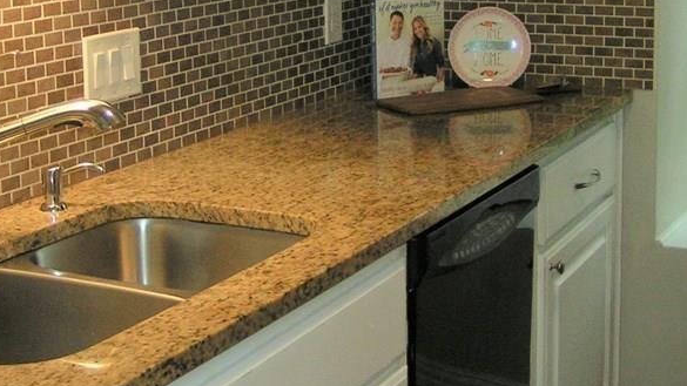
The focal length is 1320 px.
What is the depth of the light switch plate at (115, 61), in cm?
237.6
